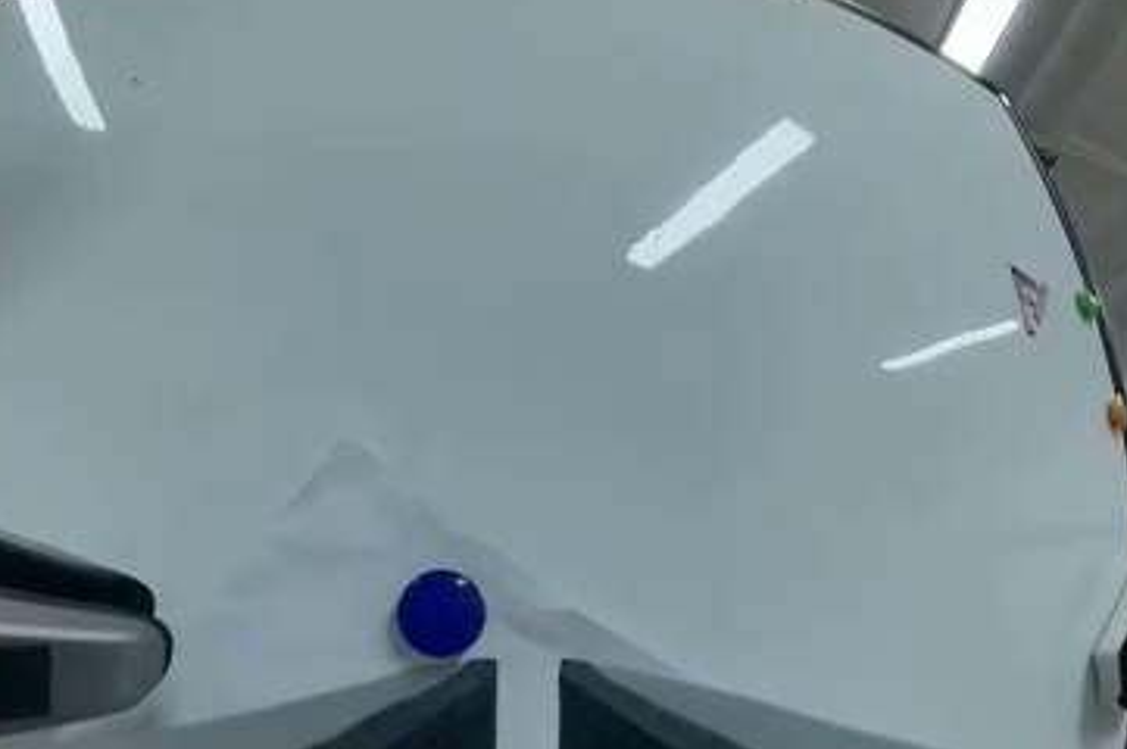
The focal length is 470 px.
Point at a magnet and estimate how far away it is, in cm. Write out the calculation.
Position in the image: (441, 616)
Opposite edges: (391, 616), (485, 616)
Apparent size = 485 - 391 = 94 px
Physical size ~ 3.2 cm
Distance from the camera = focal length * physical size / apparent size = 470 * 3.2 / 94 = 16.0 cm
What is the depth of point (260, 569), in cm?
15.4
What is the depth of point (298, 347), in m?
0.19
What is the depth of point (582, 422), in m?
0.19
